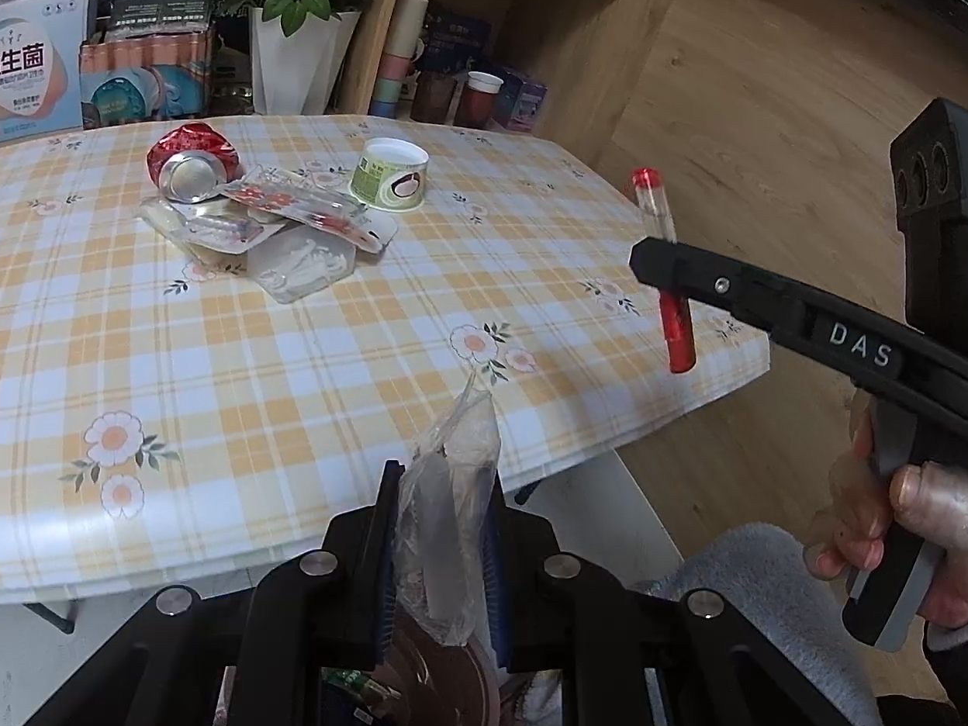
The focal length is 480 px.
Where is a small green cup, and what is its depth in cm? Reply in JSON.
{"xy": [392, 173], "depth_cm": 45.8}
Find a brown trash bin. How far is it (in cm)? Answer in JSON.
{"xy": [440, 713], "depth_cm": 46.1}
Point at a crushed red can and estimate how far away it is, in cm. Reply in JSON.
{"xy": [191, 165], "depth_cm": 37.4}
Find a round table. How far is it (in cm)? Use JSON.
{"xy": [52, 340], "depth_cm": 25.8}
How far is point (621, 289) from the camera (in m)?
0.510
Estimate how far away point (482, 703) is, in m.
0.379
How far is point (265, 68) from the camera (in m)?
0.592
